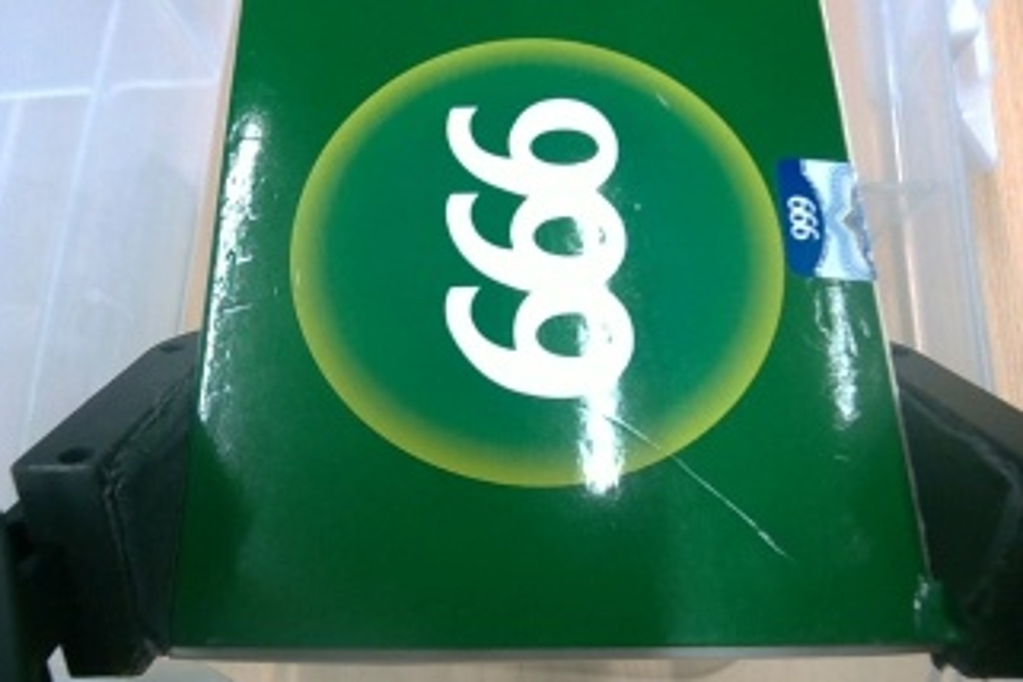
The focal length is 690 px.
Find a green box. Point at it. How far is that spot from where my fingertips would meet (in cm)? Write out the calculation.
Where the fingertips would meet: pixel (537, 422), depth ~ 11.2 cm
Green box: pixel (546, 438), depth ~ 7.9 cm
Ahead = object depth - fingertip depth = 7.9 - 11.2 = -3.3 cm
Right of the fingertips ~ -0.2 cm
Down from the fingertips ~ 0.0 cm
Distance = sqrt(ahead**2 + right**2 + down**2) = sqrt((-3.3)**2 + (-0.2)**2 + 0.0**2) = 3.3 cm
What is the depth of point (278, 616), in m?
0.073
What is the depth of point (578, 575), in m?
0.074
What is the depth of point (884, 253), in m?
0.207
